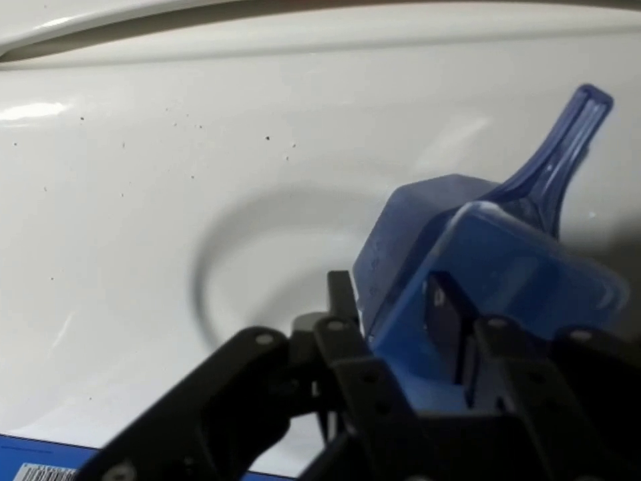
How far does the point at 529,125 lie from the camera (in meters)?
0.248

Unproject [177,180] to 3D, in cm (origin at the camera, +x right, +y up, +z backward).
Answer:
(-6.8, 2.9, -23.0)

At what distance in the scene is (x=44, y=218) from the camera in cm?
22.7

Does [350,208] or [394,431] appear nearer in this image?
[394,431]

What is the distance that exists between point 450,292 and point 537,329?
1.92 inches

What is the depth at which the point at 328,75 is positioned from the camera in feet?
0.742

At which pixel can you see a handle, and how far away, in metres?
(567, 153), 0.255 metres

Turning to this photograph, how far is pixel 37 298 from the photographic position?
0.785 ft

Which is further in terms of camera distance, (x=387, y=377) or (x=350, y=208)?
(x=350, y=208)

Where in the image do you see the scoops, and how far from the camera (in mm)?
[507,268], 175 mm

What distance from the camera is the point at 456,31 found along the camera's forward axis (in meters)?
0.232

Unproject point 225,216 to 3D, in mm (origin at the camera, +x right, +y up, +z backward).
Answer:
(-47, 12, -240)

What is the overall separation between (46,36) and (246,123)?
3.87 inches

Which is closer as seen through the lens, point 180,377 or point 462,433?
point 462,433

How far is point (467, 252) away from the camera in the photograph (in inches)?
6.89

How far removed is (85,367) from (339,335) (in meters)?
0.191

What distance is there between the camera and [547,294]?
0.578ft

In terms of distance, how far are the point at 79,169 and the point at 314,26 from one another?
126mm

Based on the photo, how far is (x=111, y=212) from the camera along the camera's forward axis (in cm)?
23.1
